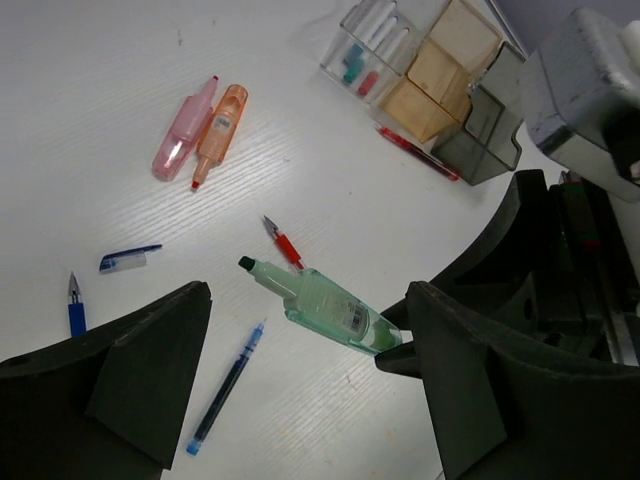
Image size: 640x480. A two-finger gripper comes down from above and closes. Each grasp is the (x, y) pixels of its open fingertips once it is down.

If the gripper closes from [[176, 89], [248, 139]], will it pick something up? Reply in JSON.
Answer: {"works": true}

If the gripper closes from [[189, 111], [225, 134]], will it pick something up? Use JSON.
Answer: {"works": false, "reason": "too_narrow"}

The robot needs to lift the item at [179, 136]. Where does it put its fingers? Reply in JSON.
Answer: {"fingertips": [[165, 111], [240, 149]]}

